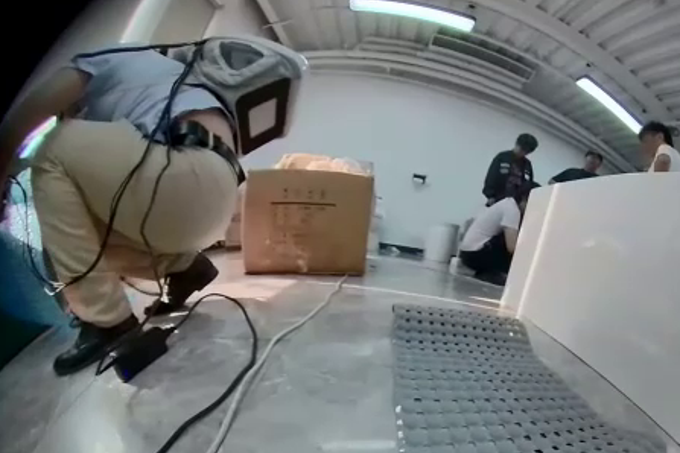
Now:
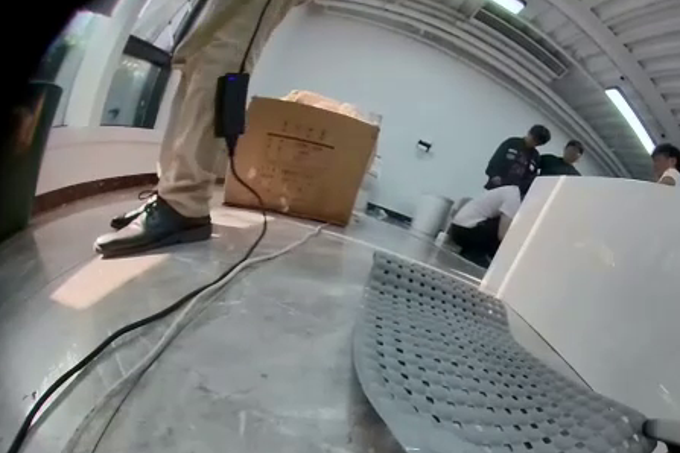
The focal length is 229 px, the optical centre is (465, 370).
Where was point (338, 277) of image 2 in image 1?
[365, 334]
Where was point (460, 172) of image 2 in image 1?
[458, 195]
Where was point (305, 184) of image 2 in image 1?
[316, 243]
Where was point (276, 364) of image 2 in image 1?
[328, 434]
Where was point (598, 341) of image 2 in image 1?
[625, 344]
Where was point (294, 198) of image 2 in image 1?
[310, 258]
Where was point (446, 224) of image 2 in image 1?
[456, 249]
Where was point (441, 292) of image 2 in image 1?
[462, 327]
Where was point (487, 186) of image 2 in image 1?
[487, 204]
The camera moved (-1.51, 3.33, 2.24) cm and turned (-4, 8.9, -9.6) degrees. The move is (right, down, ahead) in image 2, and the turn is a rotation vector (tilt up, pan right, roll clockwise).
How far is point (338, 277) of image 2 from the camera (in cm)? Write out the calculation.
Same point in image 1: (365, 334)
Lens distortion: too large to triangulate
Depth: about 40.3 cm
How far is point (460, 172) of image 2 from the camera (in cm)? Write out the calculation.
Same point in image 1: (458, 195)
Lens distortion: too large to triangulate
Depth: about 260.7 cm
